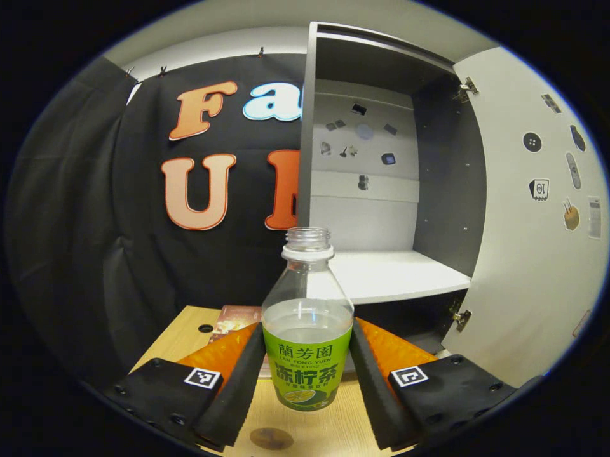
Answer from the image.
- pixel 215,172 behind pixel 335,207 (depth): 123 millimeters
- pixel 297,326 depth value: 101 millimeters
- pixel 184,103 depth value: 612 millimeters
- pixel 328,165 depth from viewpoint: 544 millimeters
